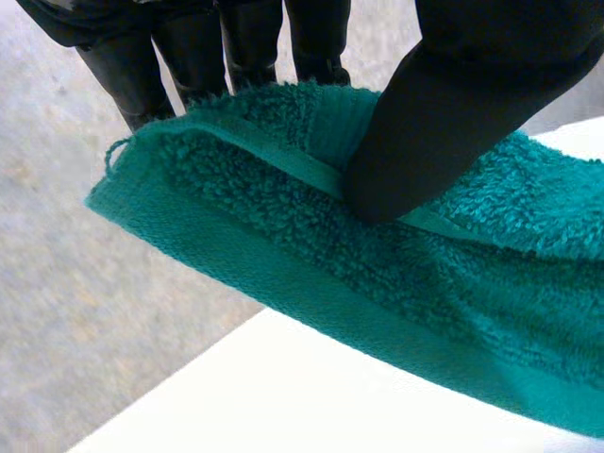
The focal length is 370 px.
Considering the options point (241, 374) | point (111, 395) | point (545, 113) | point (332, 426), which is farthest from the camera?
point (545, 113)

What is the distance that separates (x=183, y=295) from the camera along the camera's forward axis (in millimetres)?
651

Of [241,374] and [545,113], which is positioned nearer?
[241,374]

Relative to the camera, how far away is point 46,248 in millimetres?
569

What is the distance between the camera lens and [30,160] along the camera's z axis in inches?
22.00

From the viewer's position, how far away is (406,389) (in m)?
0.332

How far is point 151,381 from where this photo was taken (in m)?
0.631

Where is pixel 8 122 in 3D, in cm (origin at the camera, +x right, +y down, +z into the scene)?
(-43.9, -16.0, 54.7)

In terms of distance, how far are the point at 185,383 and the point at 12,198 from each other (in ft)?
1.262

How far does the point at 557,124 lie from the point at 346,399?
1074 mm

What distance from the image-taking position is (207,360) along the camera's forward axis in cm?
62.5

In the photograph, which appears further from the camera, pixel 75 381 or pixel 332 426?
pixel 75 381

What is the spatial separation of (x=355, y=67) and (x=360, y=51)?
0.038 meters

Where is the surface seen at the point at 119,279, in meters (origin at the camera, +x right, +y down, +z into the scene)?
(-0.304, 0.083, 0.610)

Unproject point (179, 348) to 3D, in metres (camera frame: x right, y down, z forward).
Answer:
(-0.217, 0.210, 0.649)

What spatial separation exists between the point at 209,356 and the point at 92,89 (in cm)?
48.0

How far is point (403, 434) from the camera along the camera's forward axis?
292mm

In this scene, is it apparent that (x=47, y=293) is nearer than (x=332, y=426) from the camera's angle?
No

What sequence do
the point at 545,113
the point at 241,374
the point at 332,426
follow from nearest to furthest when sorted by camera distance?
the point at 332,426 < the point at 241,374 < the point at 545,113

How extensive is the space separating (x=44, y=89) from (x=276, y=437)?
0.596 m

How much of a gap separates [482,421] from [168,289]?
1.715 feet

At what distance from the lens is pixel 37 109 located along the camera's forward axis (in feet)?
1.842

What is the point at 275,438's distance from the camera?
362 millimetres
